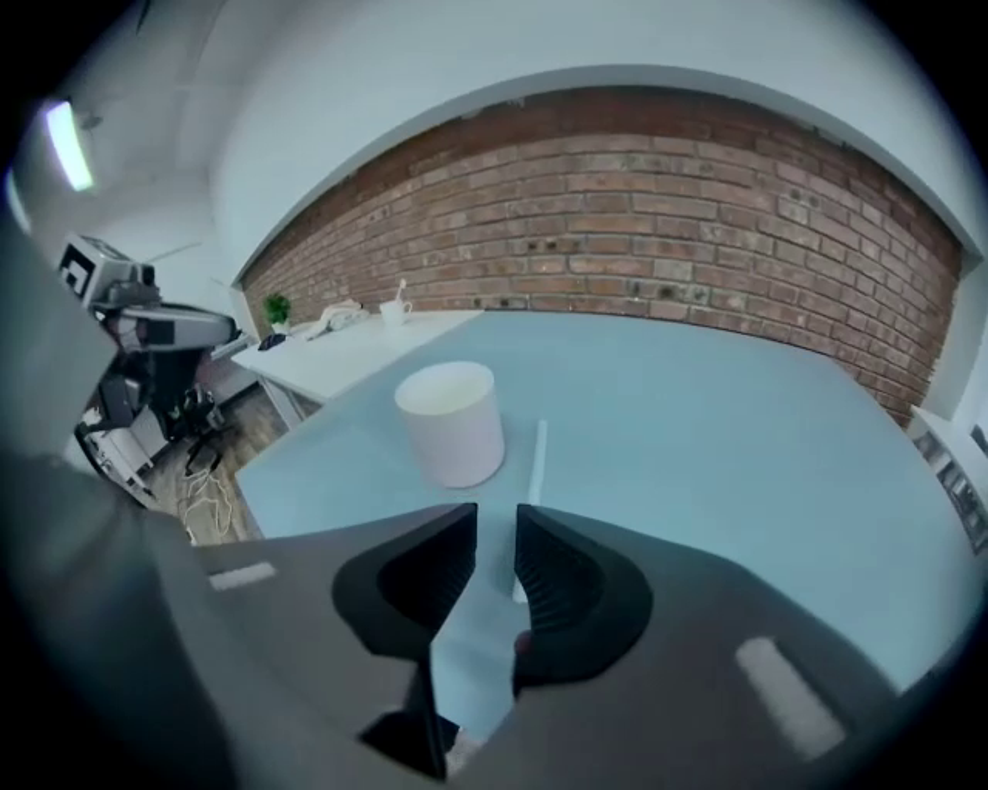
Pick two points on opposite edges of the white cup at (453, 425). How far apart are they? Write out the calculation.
Actual span ≈ 7.3 cm
Endpoints: (408, 433), (501, 417)
Apparent span = √((501 - 408)² + (433 - 417)²) = 94 px
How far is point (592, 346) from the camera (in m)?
0.43
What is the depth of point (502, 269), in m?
0.69
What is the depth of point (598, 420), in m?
0.25
